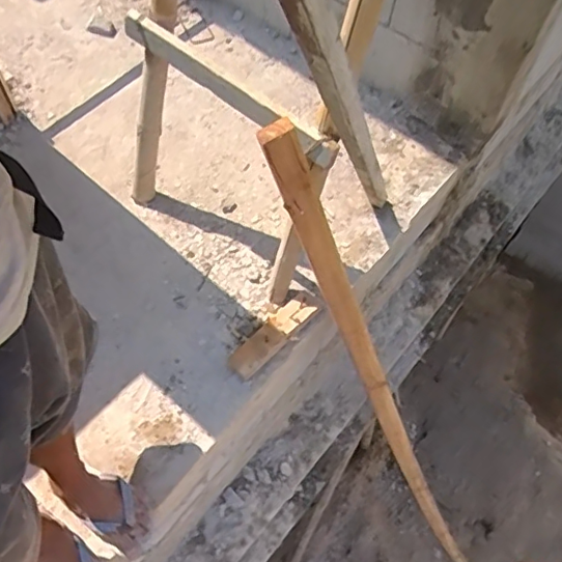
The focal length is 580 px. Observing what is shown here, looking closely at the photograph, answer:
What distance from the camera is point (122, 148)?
1548mm

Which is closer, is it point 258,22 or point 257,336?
point 257,336

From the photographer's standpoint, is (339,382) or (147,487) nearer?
(147,487)

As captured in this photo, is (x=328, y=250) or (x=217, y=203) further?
(x=217, y=203)

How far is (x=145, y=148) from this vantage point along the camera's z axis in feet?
4.427

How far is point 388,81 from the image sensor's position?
1.599 metres

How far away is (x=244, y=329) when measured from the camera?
1288 millimetres

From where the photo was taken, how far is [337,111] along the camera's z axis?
796mm

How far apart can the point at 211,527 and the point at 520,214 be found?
1.518 metres

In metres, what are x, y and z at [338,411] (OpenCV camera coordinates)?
(0.162, 0.366, 1.627)

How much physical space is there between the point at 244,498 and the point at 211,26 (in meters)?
1.403

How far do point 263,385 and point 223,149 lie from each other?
66.9cm

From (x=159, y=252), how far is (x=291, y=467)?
0.674 m

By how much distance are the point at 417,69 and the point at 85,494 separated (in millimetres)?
1312

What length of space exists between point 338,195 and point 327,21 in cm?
91.3

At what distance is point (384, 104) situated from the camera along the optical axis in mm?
1665

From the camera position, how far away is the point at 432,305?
181.5 centimetres

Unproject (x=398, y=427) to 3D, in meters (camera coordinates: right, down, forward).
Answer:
(0.341, 0.425, 1.673)

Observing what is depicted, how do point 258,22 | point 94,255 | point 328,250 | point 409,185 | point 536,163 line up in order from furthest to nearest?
point 536,163 → point 258,22 → point 409,185 → point 94,255 → point 328,250

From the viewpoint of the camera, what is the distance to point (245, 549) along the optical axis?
4.838 ft

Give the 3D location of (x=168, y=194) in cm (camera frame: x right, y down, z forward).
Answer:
(-28.5, -22.0, 146.7)

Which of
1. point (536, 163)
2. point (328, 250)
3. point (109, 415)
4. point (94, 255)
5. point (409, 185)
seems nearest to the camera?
point (328, 250)

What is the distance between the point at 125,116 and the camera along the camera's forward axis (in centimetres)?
160.2
